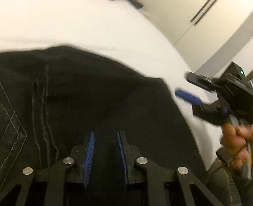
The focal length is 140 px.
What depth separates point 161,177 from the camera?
0.066m

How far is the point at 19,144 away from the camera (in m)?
0.088

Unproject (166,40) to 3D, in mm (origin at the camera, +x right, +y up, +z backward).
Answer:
(224, 331, -659)

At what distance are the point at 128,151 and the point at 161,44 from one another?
0.553 meters

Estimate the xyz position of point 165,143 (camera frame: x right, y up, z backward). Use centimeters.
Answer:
(5.7, -5.6, -18.2)

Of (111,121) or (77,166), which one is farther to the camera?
(111,121)

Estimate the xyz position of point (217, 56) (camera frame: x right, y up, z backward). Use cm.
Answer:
(106.0, 50.6, -123.3)

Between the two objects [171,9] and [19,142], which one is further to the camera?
[171,9]

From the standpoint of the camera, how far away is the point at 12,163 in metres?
0.075

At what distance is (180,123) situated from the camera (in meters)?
0.216

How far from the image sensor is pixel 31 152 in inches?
3.58

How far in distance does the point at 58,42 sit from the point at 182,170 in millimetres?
263

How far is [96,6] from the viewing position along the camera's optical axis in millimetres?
438

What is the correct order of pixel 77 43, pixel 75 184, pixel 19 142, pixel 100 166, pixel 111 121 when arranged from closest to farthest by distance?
pixel 75 184
pixel 19 142
pixel 100 166
pixel 111 121
pixel 77 43

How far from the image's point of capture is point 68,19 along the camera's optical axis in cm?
27.5

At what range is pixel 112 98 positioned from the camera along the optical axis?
17.3cm

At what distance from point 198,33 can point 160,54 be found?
126.6 cm

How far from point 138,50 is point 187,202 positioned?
0.385m

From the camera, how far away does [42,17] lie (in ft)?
0.750

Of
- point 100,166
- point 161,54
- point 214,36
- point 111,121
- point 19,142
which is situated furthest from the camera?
point 214,36

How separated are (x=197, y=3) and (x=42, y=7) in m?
1.794

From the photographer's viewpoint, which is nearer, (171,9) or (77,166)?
(77,166)

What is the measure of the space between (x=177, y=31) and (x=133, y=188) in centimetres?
181.6
